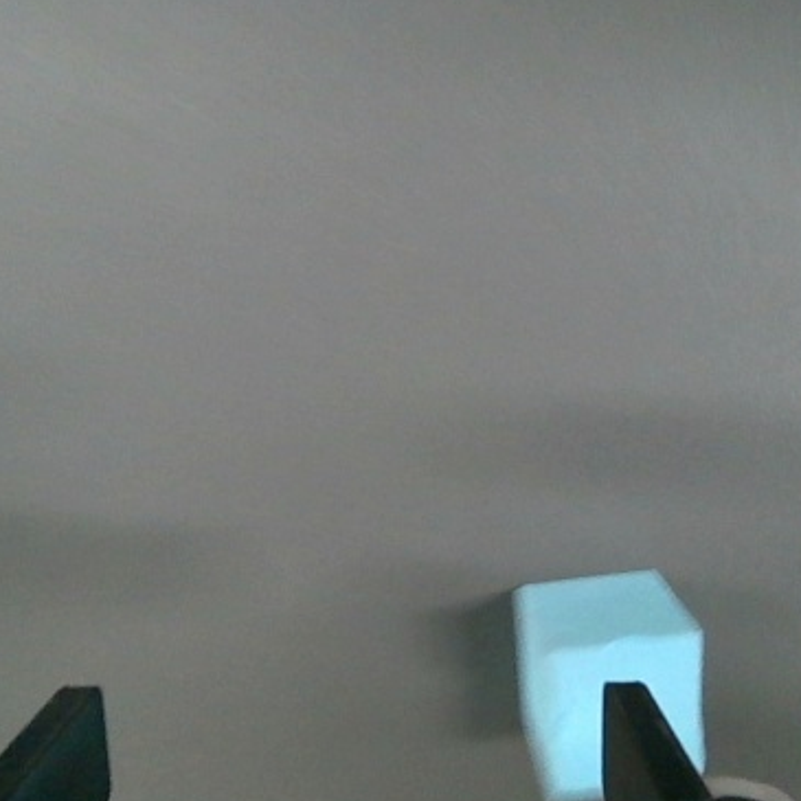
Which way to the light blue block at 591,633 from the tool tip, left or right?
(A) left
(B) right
B
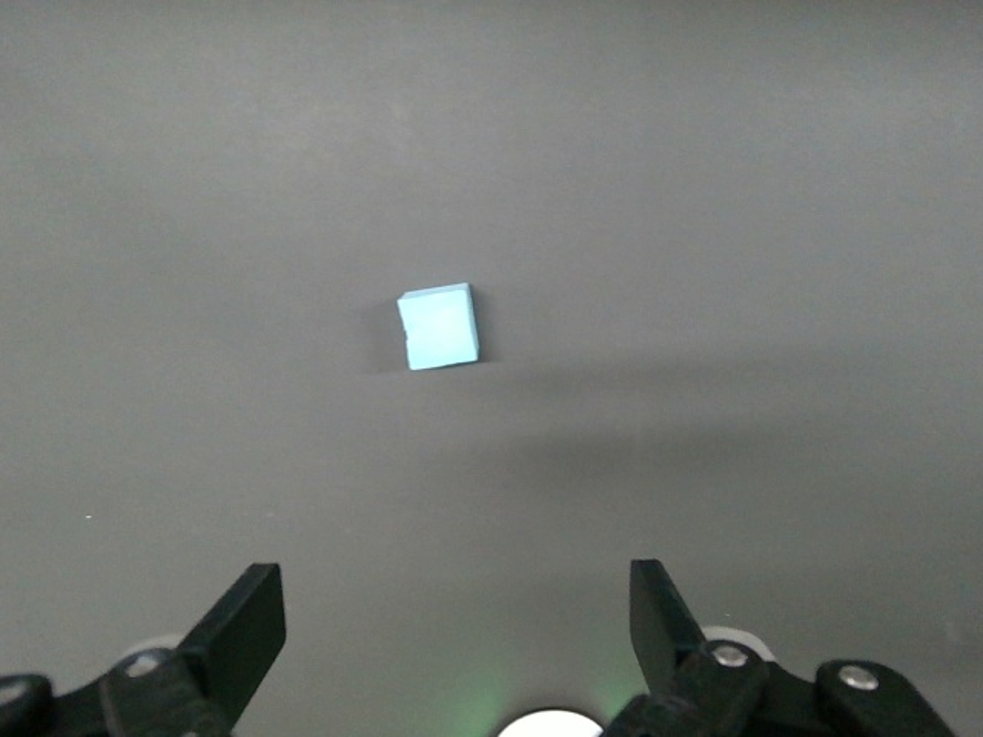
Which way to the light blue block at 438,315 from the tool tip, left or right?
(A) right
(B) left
B
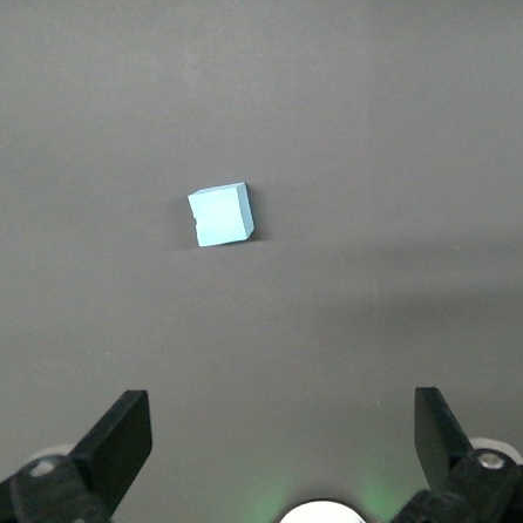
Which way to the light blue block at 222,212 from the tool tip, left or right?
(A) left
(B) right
A
